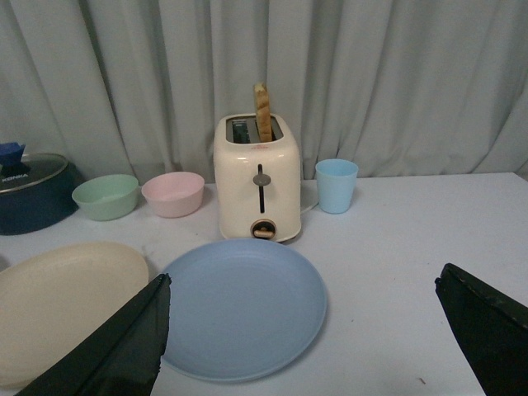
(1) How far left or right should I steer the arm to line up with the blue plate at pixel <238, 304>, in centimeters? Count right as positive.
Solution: -4
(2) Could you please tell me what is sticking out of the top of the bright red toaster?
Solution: The toaster is cream, not red; a slice of bread sticks out.
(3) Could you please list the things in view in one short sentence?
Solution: There is a toaster with bread in it, two plates, two bowls, a cup and a lidded pot on a table in front of a curtain.
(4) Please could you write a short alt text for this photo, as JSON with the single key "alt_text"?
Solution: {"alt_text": "A toaster and assorted tableware on a white table in front of a grey curtain, with dark gripper fingers at the edges."}
